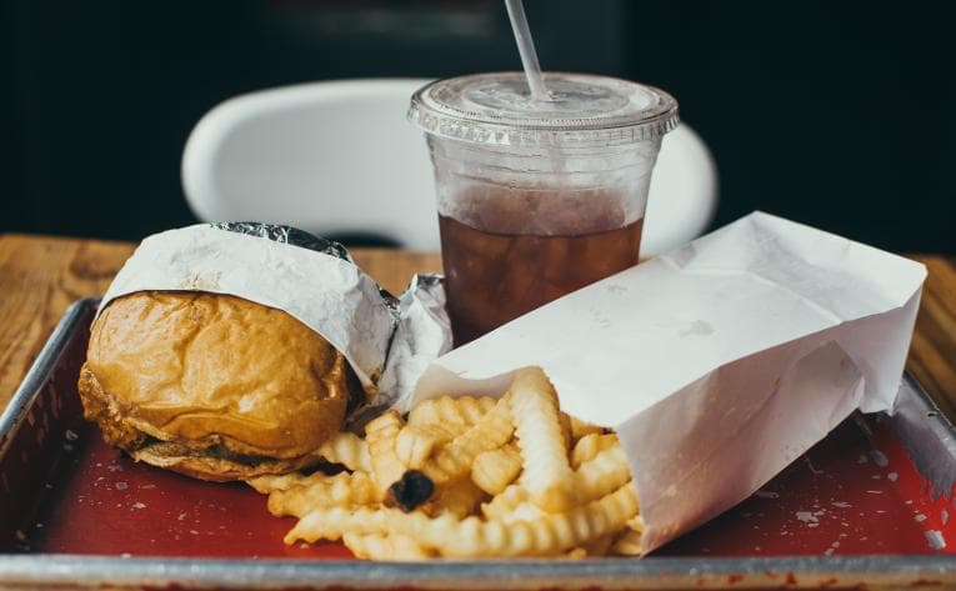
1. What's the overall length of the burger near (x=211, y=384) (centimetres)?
9.0 centimetres
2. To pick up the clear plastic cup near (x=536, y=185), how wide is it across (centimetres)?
10.5 centimetres
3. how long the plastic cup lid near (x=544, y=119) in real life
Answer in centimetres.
10.1 centimetres
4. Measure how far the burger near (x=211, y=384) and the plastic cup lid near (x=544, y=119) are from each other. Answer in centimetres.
15.6 centimetres
